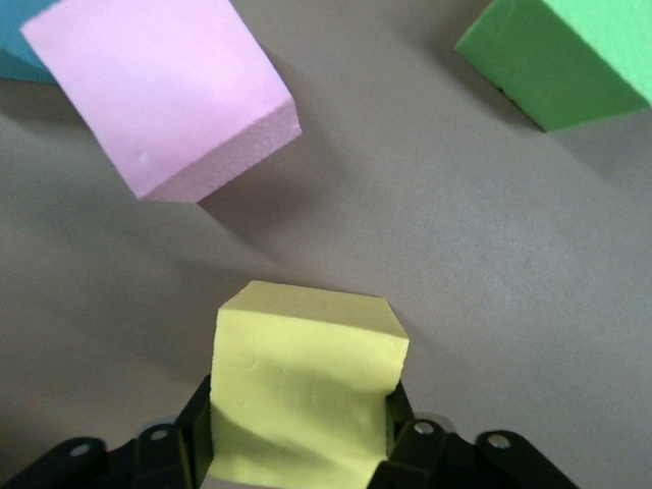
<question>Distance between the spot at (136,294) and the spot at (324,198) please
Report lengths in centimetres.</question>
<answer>10.1</answer>
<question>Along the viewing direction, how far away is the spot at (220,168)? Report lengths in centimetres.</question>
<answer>15.1</answer>
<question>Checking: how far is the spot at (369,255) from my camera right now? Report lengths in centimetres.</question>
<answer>18.6</answer>
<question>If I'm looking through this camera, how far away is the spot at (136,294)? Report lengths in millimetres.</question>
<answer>187</answer>
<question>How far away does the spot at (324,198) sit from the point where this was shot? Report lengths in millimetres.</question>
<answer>184</answer>
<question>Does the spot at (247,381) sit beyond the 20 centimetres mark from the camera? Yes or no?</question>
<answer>No.</answer>
